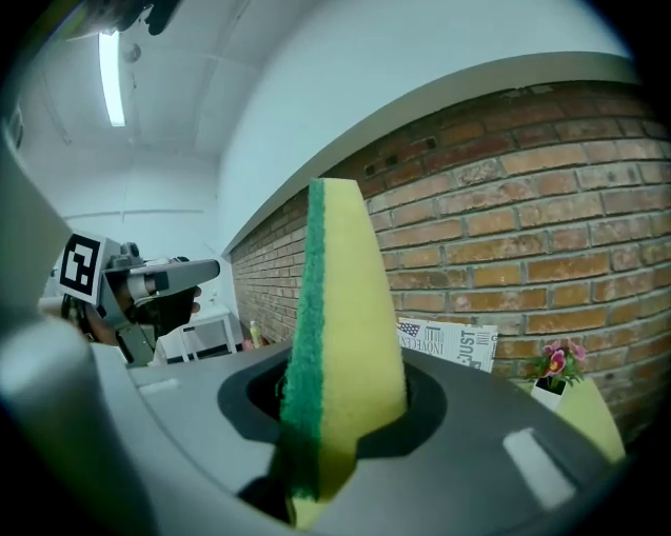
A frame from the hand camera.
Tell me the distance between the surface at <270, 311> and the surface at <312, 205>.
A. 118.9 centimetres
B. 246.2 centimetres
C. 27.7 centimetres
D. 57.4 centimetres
A. 118.9 centimetres
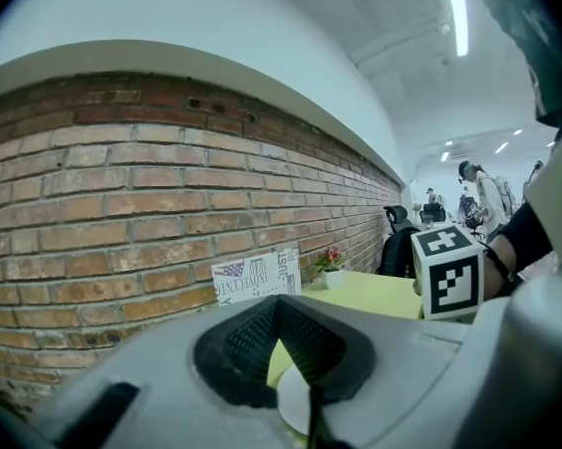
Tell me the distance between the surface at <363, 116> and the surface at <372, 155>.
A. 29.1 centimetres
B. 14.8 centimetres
A. 29.1 centimetres
